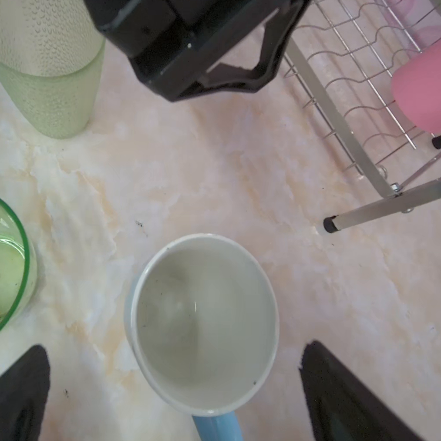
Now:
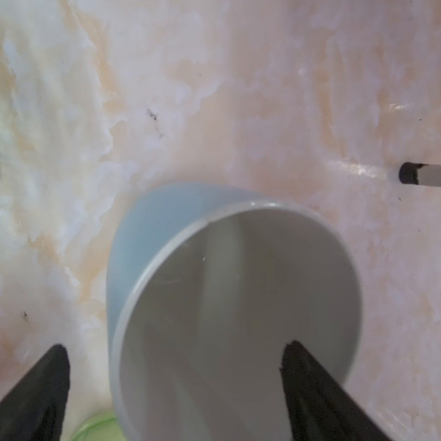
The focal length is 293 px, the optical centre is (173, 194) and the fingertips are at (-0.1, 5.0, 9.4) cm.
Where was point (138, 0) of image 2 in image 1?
[120, 162]
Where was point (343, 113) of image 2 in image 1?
[266, 196]
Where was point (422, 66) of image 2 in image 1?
[309, 156]
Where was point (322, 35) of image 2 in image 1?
[236, 154]
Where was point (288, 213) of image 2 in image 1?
[216, 242]
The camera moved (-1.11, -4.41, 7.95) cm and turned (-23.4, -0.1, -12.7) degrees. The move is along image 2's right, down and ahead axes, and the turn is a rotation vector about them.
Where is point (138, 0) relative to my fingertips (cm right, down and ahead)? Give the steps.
In image 1: (120, 162)
Lens distortion: small, but non-square pixels can throw off triangulation
Estimated depth ≈ 15.8 cm
Right of the camera ≈ -1.9 cm
Down from the camera ≈ -9.8 cm
From the fingertips = (right, down, depth) − fingertips = (-1.9, -9.8, 15.8) − (-0.1, 5.0, 9.4) = (-1.8, -14.8, 6.4) cm
Between the fingers? no
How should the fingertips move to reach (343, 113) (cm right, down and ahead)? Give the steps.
In image 1: (266, 196)
Lens distortion: small
Without the rotation = (266, 196) rotated by (23.4, 0.1, 12.7) degrees = (284, 94)
Shift in x = 284 − 343 = -59 px
Pixels from centre = 284 − 173 = 111 px
Depth = (focal length × move right − pixels from centre × move ahead) ÷ shift = (293 × (-1.11) − 111 × 7.95) ÷ (-59) = (-325.23 − 882.45) ÷ (-59) = -1207.68 ÷ (-59) = 20.5 cm
Right of the camera ≈ 11.9 cm
Down from the camera ≈ -5.3 cm
From the fingertips = (right, down, depth) − fingertips = (11.9, -5.3, 20.5) − (-0.1, 5.0, 9.4) = (12.0, -10.3, 11.1) cm
Between the fingers? no
